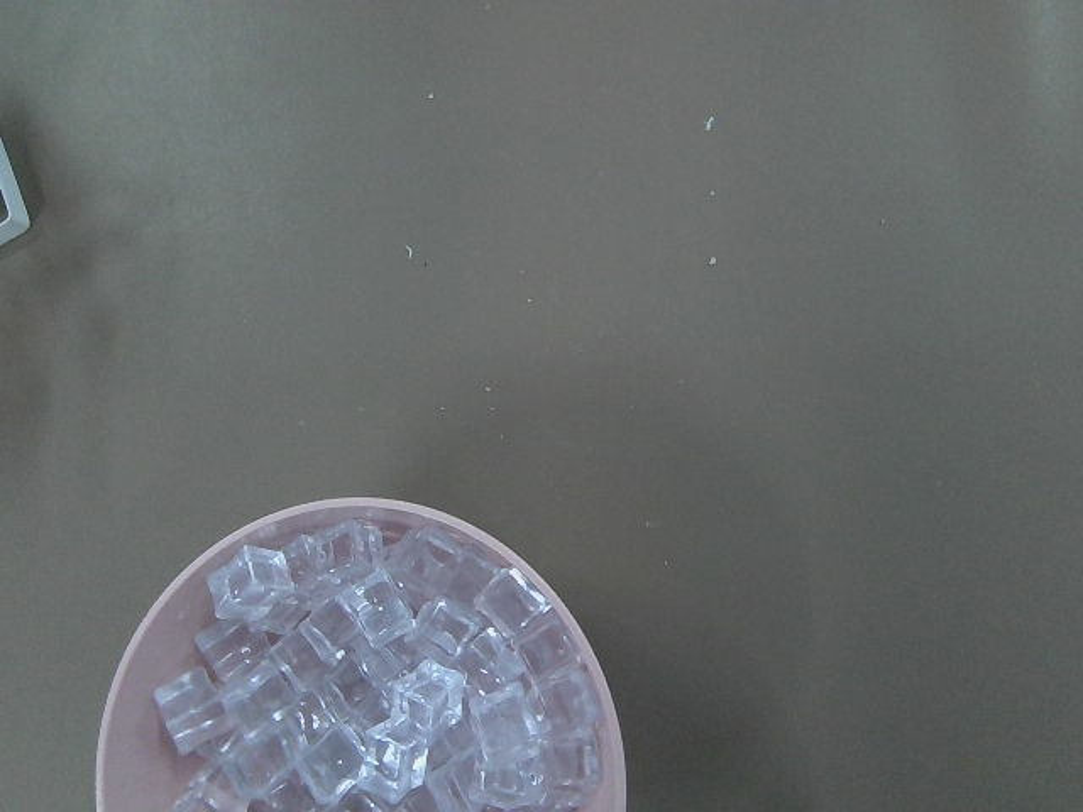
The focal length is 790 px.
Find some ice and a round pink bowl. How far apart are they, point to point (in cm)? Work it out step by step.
Ice: pixel (254, 582), depth ≈ 31.1 cm
Round pink bowl: pixel (141, 777), depth ≈ 30.7 cm
Offset in the image plane ≈ 8.7 cm
Depth offset = 31.1 - 30.7 = 0.4 cm
Straight-line distance = sqrt(offset in the image plane^2 + depth offset^2) = sqrt(8.7^2 + 0.4^2) = 8.7 cm
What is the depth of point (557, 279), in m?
0.395
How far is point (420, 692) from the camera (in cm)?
31.4
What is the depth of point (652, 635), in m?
0.366
